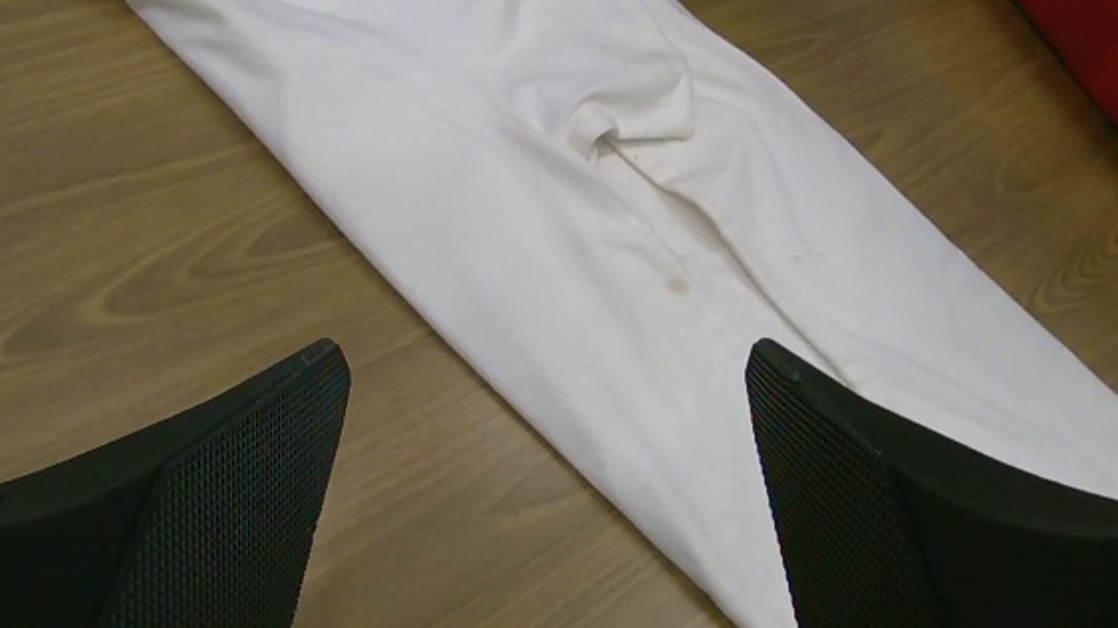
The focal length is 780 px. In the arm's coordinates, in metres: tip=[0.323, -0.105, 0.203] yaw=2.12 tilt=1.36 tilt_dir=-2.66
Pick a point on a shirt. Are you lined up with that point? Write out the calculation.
Shirt: at (533, 132)
Spot straight below the gripper: (431, 516)
Gap right in the picture ≈ 0.031 m
Gap up in the picture ≈ 0.176 m
Picture right, in the arm's axes = (cos(yaw), sin(yaw)) = (cos(2.12), sin(2.12)) = (-0.522, 0.853)
Picture up, in the arm's axes = (-sin(yaw), cos(yaw)) = (-0.853, -0.522)
Move = gap right × picture right + gap up × picture up = 0.031 × (-0.522, 0.853) + 0.176 × (-0.853, -0.522) = (-0.166, -0.065) m
New position = tip + move = (0.323, -0.105) + (-0.166, -0.065) = (0.157, -0.170) m
Distance to move = √((-0.166)² + (-0.065)²) = 0.178 m
Lined up (within 0.02 m)? 0.178 ≥ 0.02, so no
